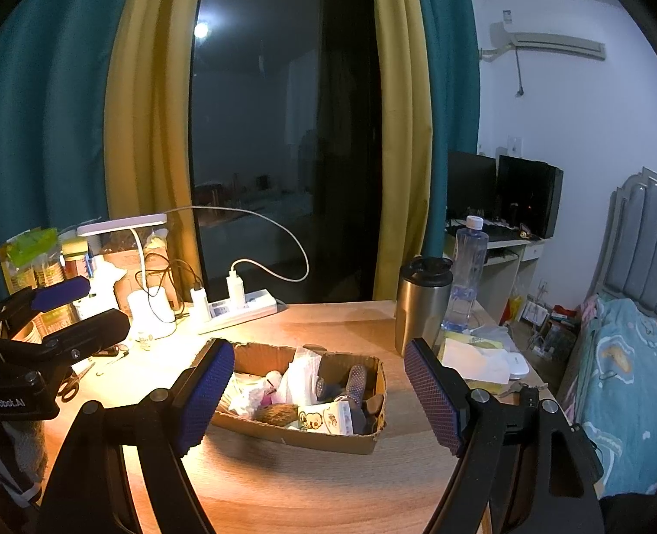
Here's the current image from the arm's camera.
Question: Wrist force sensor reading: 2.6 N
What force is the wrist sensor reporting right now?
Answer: 2.6 N

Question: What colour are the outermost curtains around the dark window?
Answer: Teal blue

Question: The steel tumbler located at [423, 301] and point [313, 218]: which of them is farther from the lens? Reply in plain English.
Answer: I think point [313, 218].

Question: From the camera's viewpoint, is point [198, 311] closer in than point [497, 147]? Yes or no?
Answer: Yes

Question: Please tell me the depth of point [526, 170] as seen from the camera. Reply in plain English.
Answer: Close to 1247 millimeters.

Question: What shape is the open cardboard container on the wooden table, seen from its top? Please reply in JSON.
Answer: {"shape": "rectangular"}

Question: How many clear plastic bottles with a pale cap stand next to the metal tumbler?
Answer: There is one bottle.

